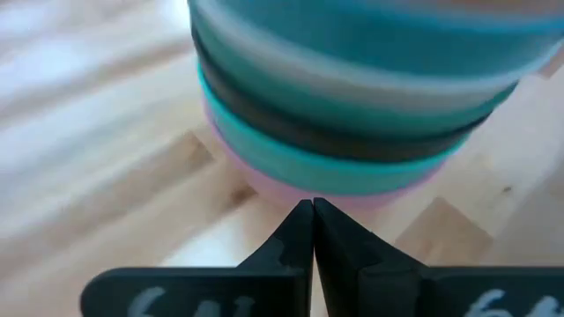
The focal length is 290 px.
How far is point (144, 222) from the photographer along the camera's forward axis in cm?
19.5

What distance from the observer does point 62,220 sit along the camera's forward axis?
0.630ft

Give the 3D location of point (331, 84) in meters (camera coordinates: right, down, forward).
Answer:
(0.017, -0.028, 0.105)

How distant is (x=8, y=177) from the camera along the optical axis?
0.21 metres

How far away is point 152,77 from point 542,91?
1.310 feet

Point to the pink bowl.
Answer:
(354, 200)

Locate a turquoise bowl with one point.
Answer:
[308, 158]

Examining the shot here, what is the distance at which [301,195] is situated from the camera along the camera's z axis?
0.16 m

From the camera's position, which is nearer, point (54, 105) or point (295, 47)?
point (295, 47)

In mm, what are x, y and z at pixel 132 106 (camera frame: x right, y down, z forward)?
(-135, -48, 253)

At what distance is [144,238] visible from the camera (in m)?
0.19

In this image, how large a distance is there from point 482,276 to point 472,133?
27.0cm

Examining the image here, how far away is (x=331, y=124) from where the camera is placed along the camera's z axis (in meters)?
0.12

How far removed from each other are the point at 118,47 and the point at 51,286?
0.24 m

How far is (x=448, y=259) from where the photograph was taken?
0.628 ft

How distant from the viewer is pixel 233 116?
0.14 meters

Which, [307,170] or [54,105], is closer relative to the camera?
[307,170]

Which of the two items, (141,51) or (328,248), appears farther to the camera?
(141,51)

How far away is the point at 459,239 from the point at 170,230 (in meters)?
0.20
